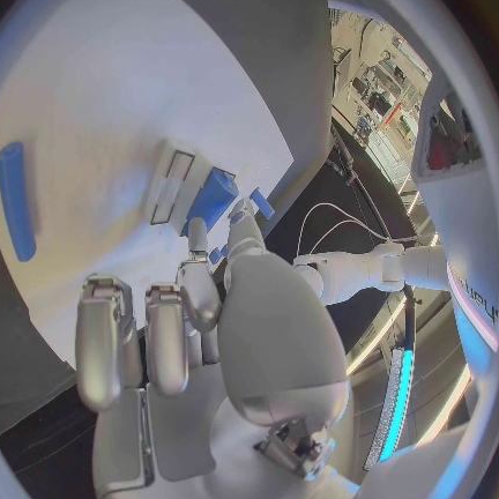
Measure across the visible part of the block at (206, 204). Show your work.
Actual size ≈ 2.5 cm
Edges: (196, 199), (222, 213)
Apparent size = √((222 - 196)² + (213 - 199)²) = 30 px
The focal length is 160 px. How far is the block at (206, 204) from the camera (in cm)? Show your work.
Depth = focal length · actual size / apparent size = 160 · 2.5 / 30 = 13.3 cm
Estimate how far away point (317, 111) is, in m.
0.186
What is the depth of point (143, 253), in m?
0.152
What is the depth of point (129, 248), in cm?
13.1
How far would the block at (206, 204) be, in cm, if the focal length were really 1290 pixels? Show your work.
Depth = focal length · actual size / apparent size = 1290 · 2.5 / 30 = 107.5 cm
